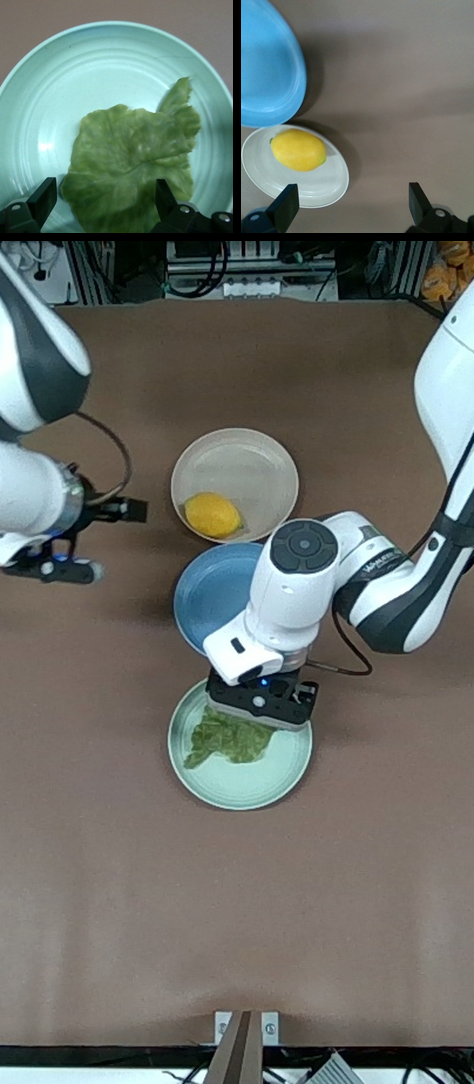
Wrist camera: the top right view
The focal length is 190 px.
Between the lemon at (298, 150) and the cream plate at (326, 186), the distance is 14cm.
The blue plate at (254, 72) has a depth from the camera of 28cm.
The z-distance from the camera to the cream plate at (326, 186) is 39cm.
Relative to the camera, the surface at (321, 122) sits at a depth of 31cm.
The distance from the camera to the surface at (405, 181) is 36cm.
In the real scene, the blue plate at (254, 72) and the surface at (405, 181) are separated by 32cm, point to point.
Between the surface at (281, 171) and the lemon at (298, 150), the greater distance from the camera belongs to the surface at (281, 171).
